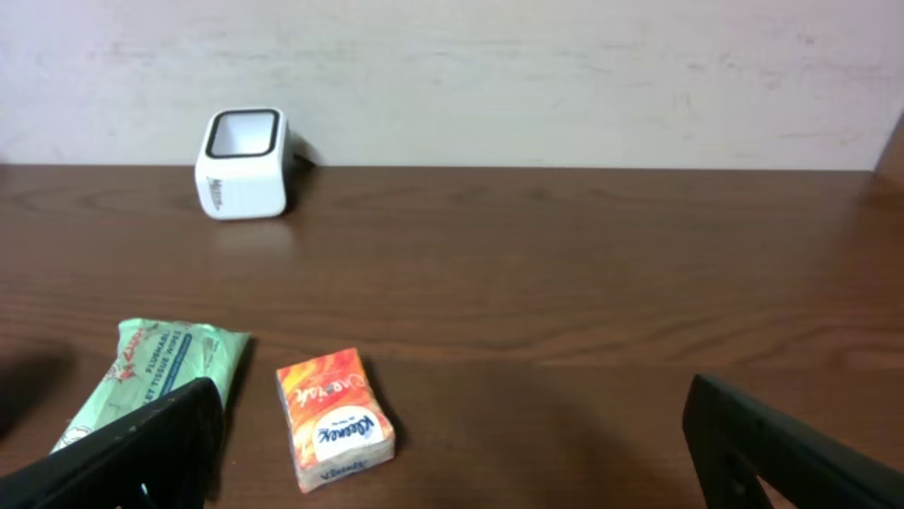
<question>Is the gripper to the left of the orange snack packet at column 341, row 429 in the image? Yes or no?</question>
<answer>no</answer>
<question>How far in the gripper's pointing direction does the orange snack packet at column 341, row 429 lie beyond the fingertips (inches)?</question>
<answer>around 4.3 inches</answer>
